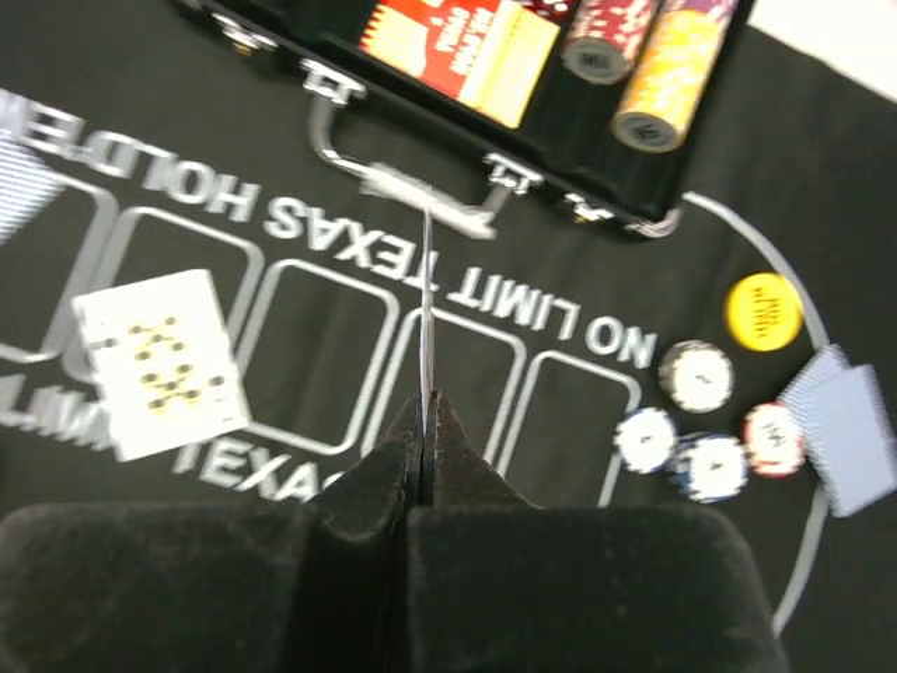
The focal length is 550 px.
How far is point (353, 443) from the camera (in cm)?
30.6
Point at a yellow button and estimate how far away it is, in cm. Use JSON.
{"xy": [764, 314], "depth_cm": 35.5}
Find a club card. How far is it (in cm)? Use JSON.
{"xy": [157, 342], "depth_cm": 28.7}
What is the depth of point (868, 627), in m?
0.370
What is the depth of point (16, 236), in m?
0.275
